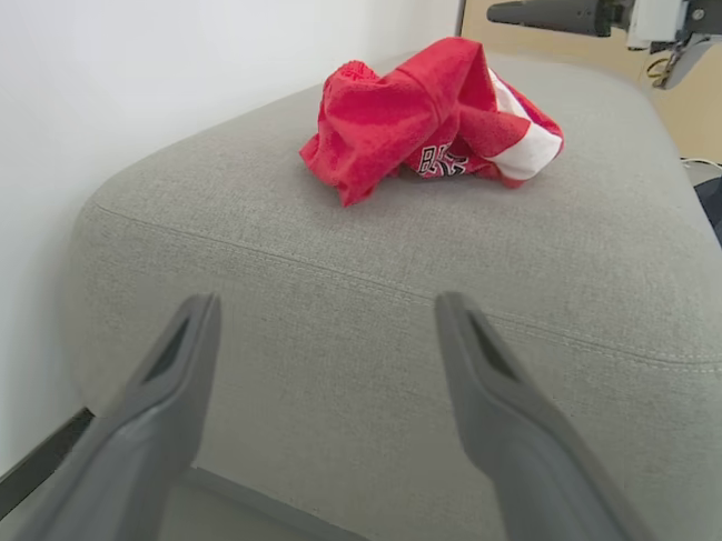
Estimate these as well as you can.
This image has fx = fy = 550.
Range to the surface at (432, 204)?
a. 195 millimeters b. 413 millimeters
b
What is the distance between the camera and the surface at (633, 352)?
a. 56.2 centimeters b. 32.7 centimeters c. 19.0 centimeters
b
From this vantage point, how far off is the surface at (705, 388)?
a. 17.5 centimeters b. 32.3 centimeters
b
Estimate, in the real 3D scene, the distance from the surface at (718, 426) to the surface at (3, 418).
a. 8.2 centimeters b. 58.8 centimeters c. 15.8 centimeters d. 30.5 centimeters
b
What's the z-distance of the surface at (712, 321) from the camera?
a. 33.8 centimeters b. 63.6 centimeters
a
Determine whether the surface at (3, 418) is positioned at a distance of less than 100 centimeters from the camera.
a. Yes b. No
a
